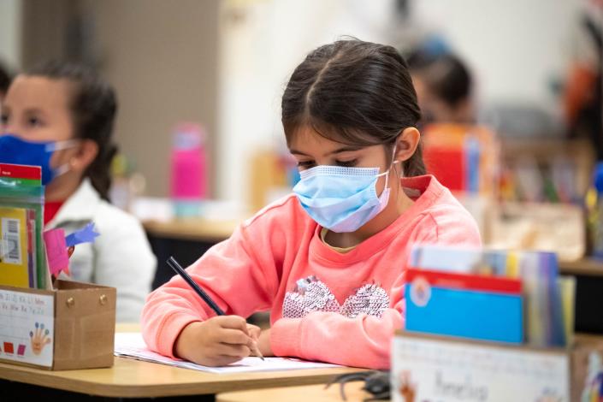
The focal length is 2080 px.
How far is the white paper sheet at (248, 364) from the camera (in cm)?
282.7
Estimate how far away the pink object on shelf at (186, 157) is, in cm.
585.8
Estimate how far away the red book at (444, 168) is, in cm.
520.9
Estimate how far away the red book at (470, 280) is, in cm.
251.2
